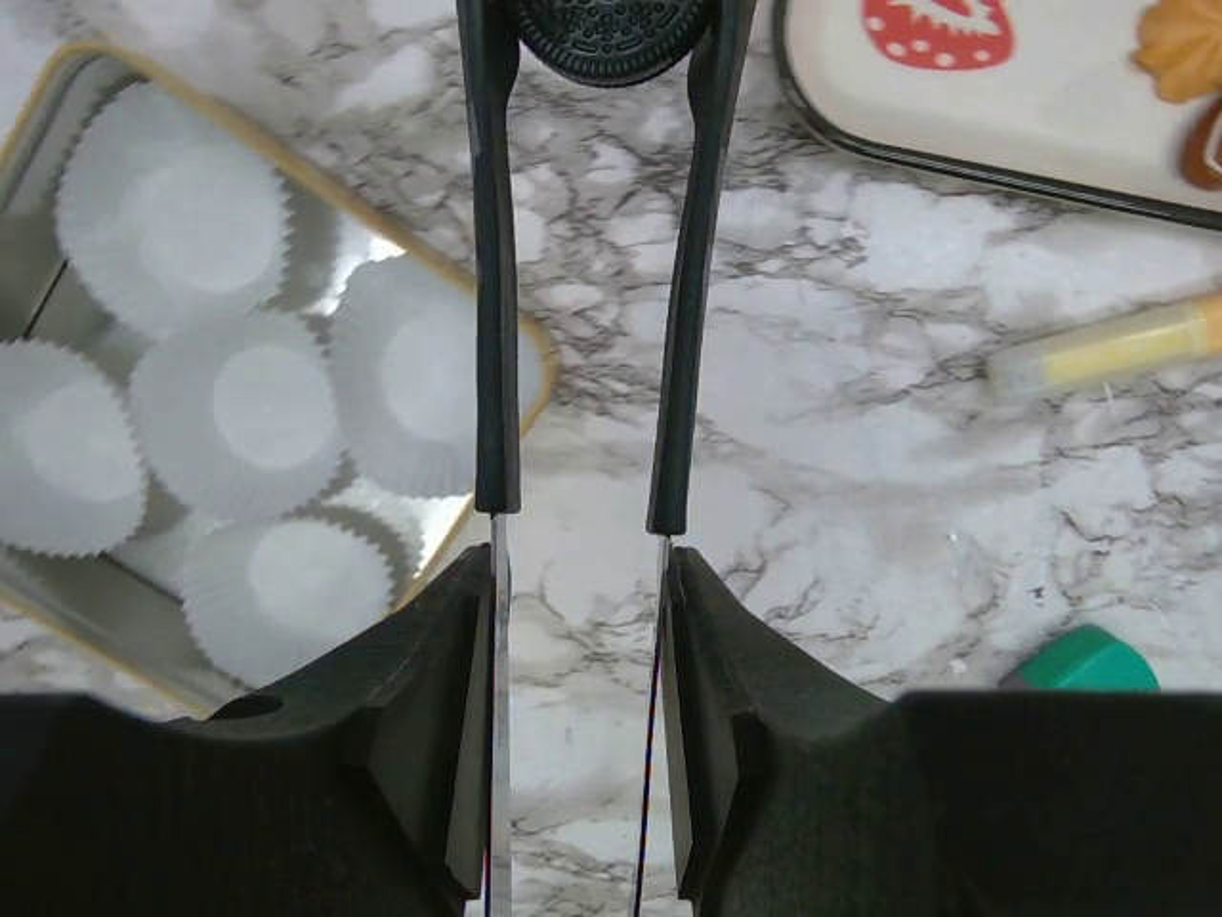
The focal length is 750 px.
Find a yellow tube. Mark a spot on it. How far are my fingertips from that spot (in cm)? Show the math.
Where the fingertips would meet: at (583, 562), depth: about 14.9 cm
Yellow tube: at (1180, 333), depth: about 28.5 cm
Ahead = object depth - fingertip depth = 28.5 - 14.9 = 13.6 cm
Right of the fingertips: about 22.3 cm
Down from the fingertips: about -7.1 cm
Straight-line distance = sqrt(ahead^2 + right^2 + down^2) = sqrt(13.6^2 + 22.3^2 + (-7.1)^2) = 27.1 cm
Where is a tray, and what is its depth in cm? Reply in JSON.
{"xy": [111, 602], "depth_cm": 29.0}
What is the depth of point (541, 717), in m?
0.331
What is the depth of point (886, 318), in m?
0.299
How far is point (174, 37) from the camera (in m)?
0.276
